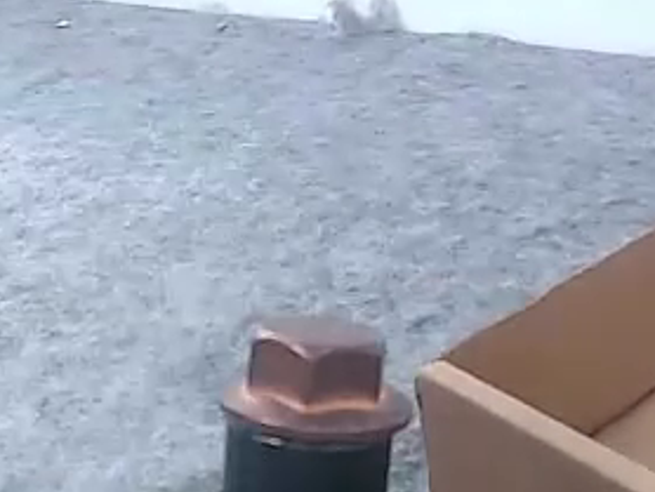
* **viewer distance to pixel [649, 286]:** 22.5 cm
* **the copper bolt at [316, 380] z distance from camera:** 10.8 cm
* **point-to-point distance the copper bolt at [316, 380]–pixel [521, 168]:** 28.3 cm
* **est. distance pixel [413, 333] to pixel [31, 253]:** 14.6 cm
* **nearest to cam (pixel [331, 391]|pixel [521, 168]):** Pixel [331, 391]
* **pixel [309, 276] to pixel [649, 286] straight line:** 12.1 cm
